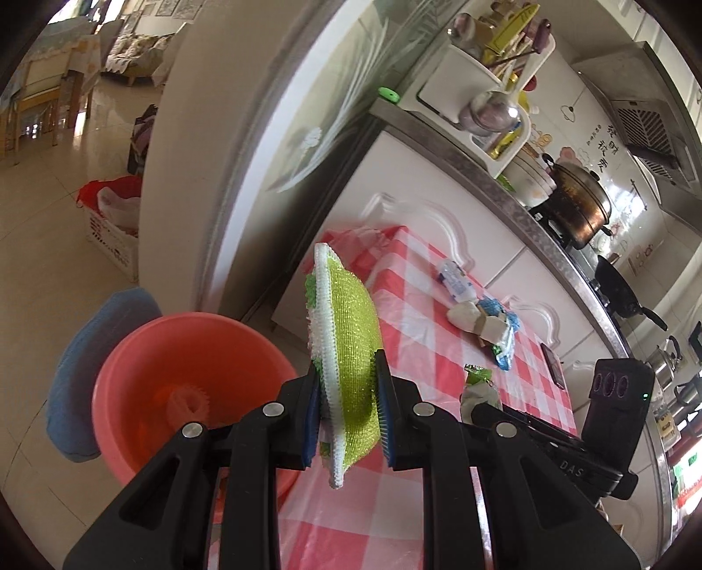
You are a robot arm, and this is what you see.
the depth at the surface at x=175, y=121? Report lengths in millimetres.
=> 262
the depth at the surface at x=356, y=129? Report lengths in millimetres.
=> 590
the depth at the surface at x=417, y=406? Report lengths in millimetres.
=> 78
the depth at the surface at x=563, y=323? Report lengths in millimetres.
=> 589
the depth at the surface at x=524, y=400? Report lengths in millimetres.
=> 364
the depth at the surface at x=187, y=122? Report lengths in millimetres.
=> 254
